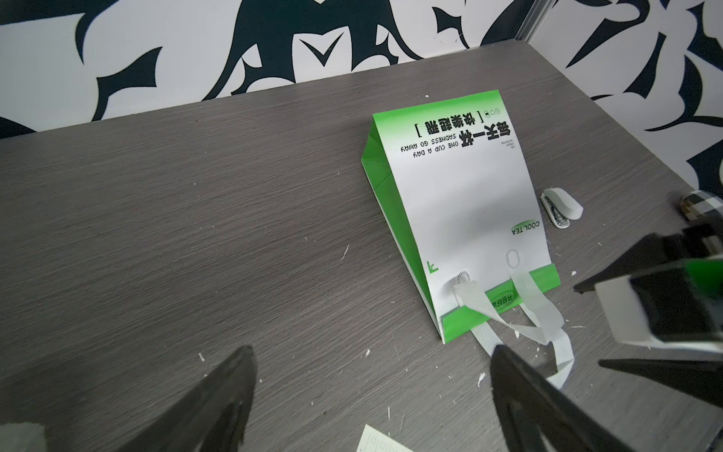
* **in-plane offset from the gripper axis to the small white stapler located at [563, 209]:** Right 0.30 m, down 0.08 m.
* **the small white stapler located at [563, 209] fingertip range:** 0.43 m.
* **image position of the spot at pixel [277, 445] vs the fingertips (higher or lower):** Lower.
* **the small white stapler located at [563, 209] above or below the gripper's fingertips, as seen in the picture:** Above.
